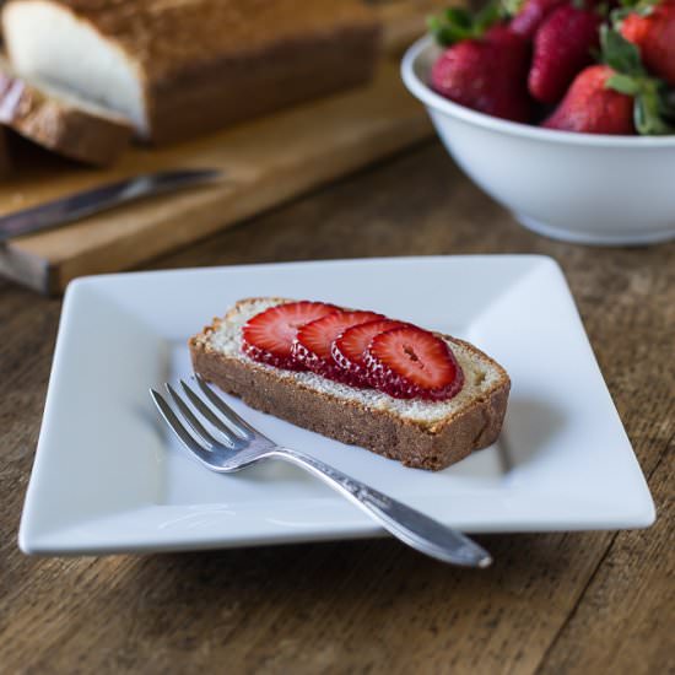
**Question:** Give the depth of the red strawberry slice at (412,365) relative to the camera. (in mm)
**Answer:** 485

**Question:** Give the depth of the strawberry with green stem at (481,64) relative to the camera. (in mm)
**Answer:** 650

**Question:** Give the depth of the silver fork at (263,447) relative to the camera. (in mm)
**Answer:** 481

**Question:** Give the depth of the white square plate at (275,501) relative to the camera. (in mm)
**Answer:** 457

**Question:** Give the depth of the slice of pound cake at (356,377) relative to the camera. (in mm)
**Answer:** 489

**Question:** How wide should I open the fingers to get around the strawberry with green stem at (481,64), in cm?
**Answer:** 4.2

